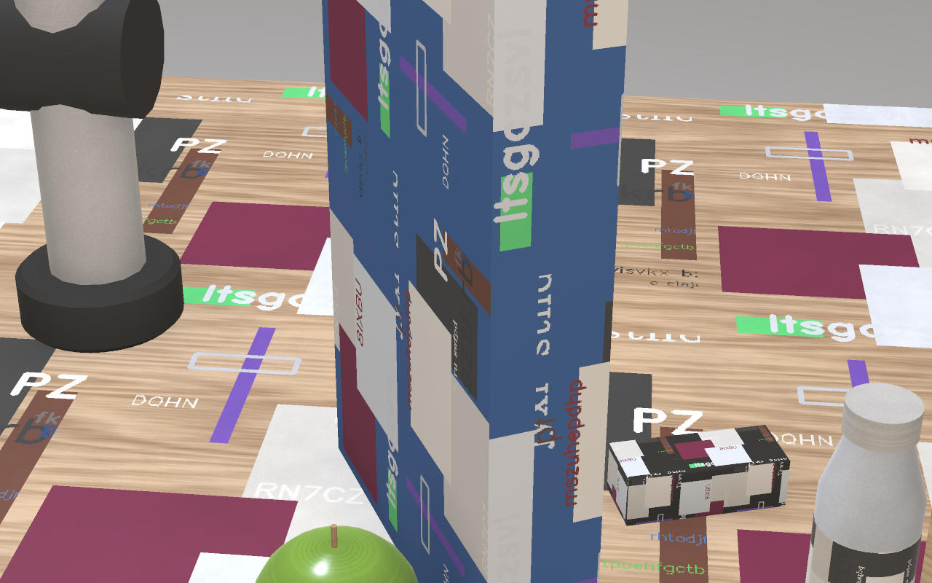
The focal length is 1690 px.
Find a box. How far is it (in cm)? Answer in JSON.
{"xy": [697, 474], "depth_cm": 80.3}
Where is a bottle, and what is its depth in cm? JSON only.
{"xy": [871, 492], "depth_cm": 64.8}
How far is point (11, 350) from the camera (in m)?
0.95
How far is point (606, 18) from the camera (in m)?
0.58
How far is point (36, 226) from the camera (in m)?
1.10
